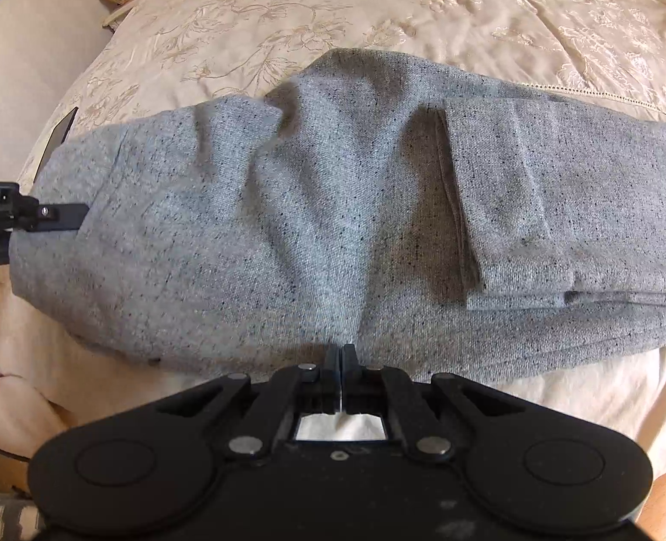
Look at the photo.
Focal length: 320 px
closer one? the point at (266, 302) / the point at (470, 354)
the point at (470, 354)
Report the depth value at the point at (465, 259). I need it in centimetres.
15.3 cm
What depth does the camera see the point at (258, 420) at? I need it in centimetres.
6.5 cm
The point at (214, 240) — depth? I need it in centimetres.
18.2 cm
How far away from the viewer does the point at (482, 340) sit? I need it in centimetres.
14.2 cm
